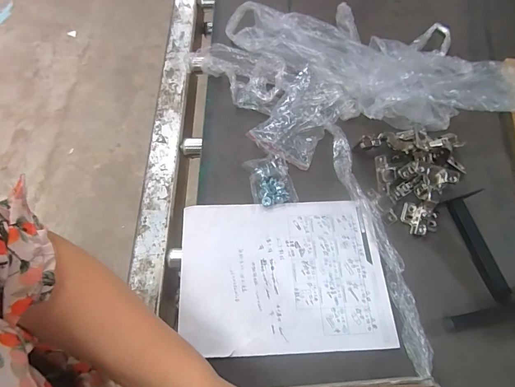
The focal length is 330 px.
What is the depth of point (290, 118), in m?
0.54
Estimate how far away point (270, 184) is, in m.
0.51
